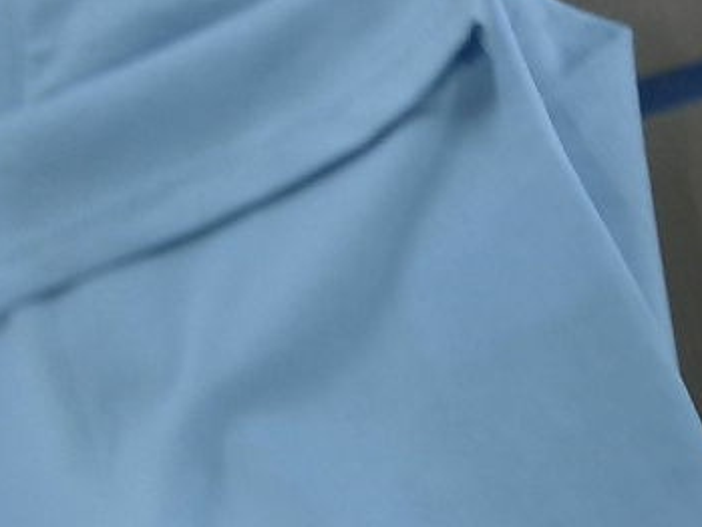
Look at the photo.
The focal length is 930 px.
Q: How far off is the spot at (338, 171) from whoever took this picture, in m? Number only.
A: 0.237
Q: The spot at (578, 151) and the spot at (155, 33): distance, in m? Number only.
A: 0.120
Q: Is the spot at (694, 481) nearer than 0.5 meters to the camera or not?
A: Yep
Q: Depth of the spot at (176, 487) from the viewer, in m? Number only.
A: 0.245
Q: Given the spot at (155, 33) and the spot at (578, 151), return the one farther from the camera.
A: spot at (155, 33)
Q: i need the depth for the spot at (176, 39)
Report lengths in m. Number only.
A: 0.256
